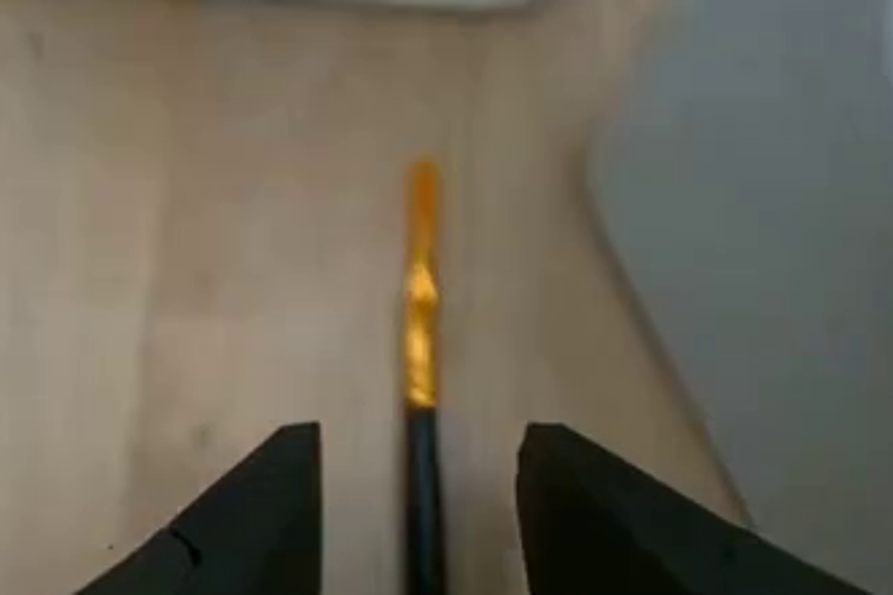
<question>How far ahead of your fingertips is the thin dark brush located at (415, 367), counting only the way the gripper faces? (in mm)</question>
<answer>11mm</answer>
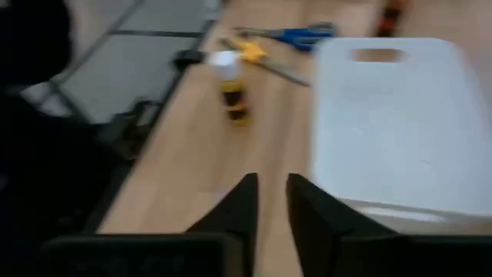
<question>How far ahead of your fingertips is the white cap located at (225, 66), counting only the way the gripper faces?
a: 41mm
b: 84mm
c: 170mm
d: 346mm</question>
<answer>c</answer>
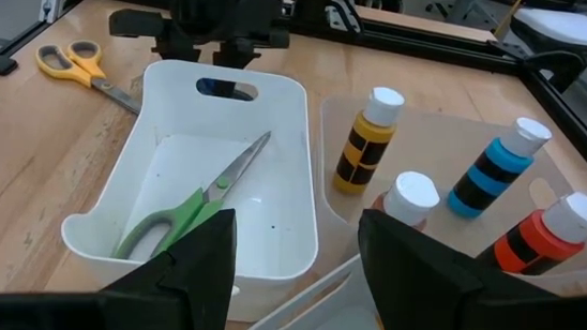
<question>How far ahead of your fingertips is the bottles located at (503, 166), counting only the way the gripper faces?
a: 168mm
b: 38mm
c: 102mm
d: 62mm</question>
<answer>a</answer>
